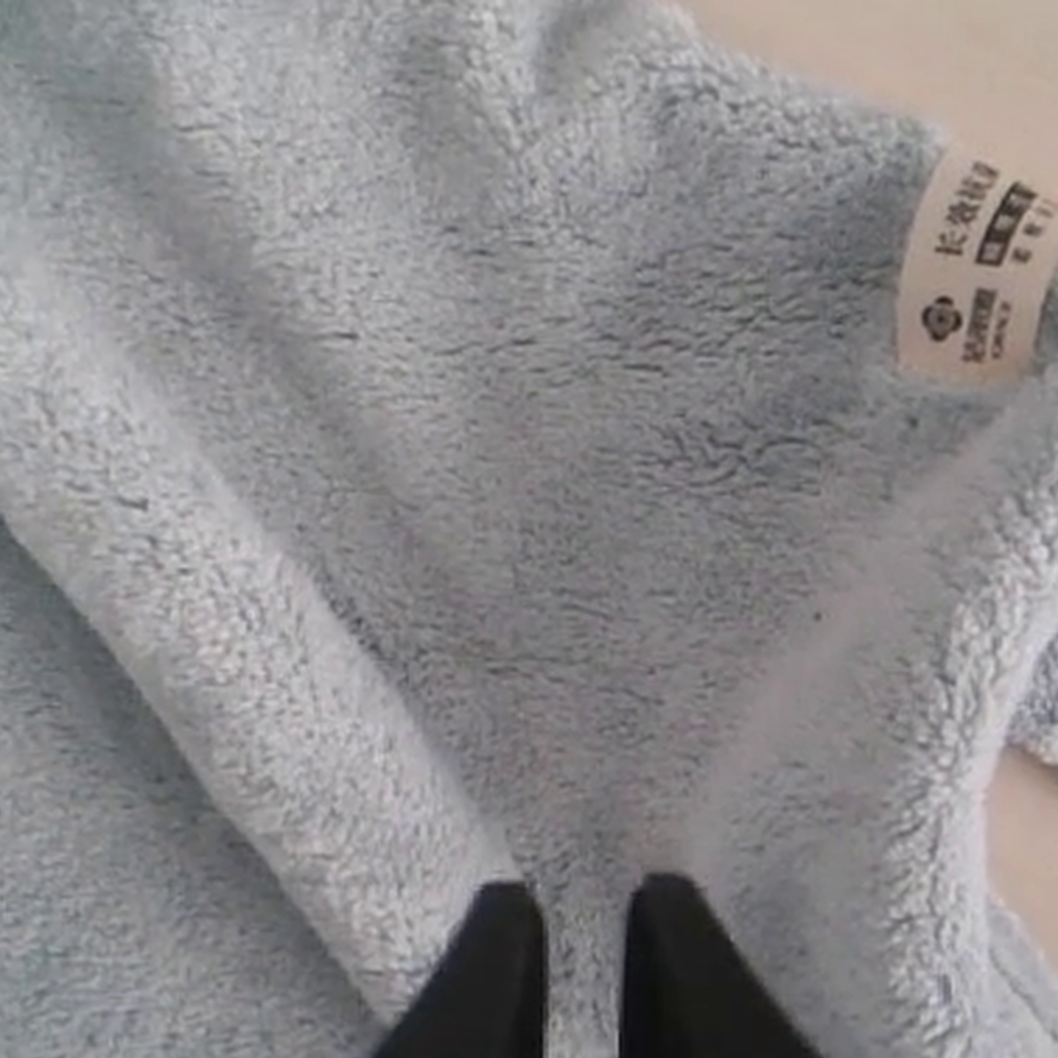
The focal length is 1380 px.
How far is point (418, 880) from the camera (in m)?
0.203
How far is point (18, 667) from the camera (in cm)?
22.2
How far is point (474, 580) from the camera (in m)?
0.221
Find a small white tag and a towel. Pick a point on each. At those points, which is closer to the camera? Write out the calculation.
Small white tag: pixel (983, 244), depth ≈ 19.7 cm
Towel: pixel (326, 463), depth ≈ 22.1 cm
Depths: 19.7 < 22.1
Closer: small white tag
